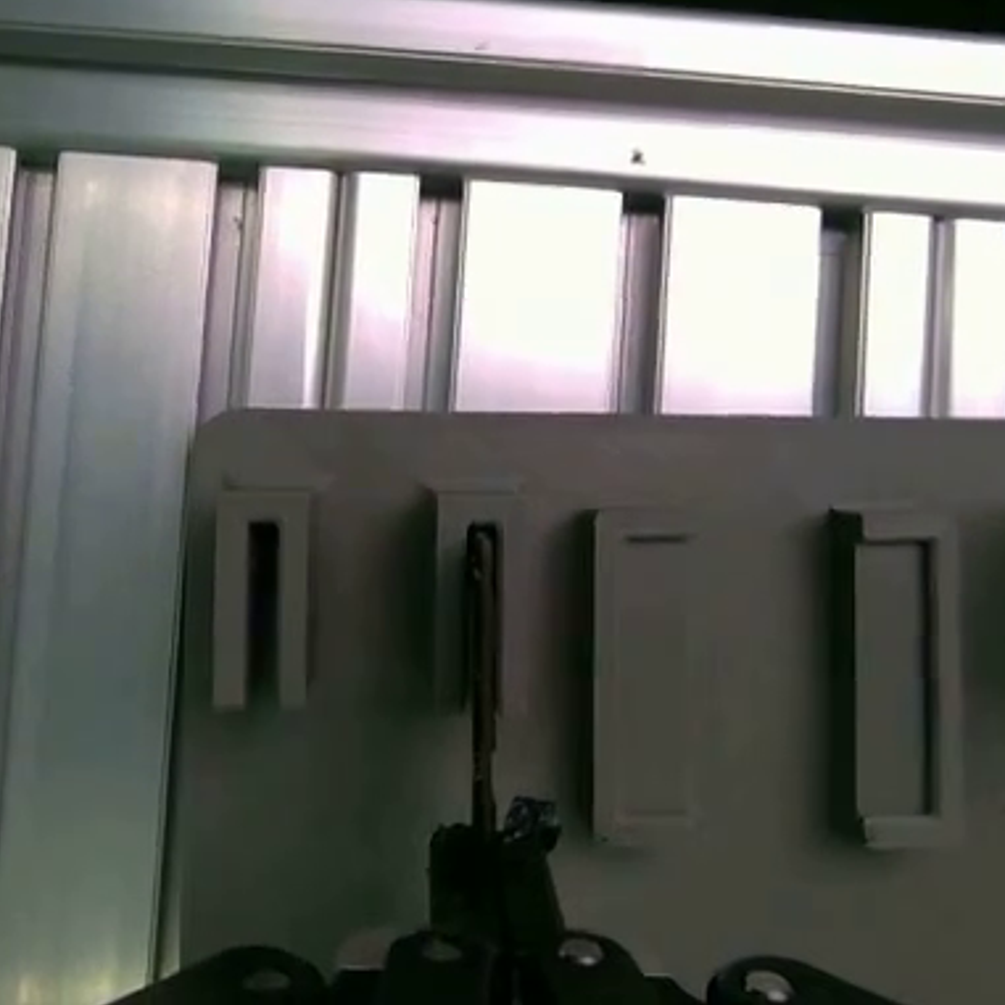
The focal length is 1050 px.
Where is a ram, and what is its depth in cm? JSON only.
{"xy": [478, 647], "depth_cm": 16.0}
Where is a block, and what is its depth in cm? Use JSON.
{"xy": [644, 687], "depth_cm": 18.5}
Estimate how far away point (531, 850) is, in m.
0.14
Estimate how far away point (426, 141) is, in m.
0.20
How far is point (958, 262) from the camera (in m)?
0.20
